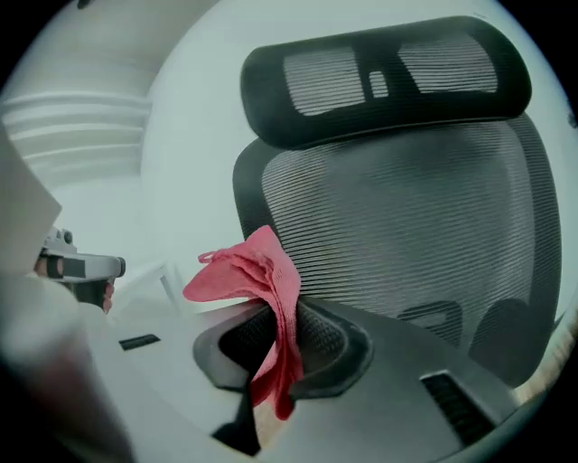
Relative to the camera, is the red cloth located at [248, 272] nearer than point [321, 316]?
no

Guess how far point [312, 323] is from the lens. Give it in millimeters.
Looks like 75 millimeters.

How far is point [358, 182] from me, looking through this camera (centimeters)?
13.2 centimeters or so.

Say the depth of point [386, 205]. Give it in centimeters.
Depth: 11.8 centimeters.

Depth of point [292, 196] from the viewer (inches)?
I'd estimate 6.9 inches.

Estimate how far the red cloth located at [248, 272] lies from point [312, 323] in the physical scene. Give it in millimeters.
They're about 59 millimeters apart.

